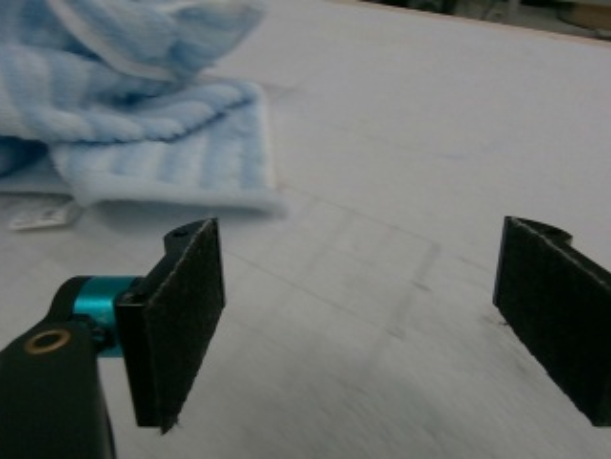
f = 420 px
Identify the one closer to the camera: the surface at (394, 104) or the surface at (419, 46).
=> The surface at (394, 104) is closer.
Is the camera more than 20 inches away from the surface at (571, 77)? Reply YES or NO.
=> NO
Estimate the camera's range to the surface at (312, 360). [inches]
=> 5.4 inches from the camera.
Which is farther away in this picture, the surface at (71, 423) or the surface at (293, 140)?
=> That would be the surface at (293, 140).
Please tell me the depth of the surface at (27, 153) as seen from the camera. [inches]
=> Around 8.5 inches.
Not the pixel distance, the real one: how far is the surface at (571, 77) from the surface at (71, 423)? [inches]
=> That's roughly 13.1 inches.
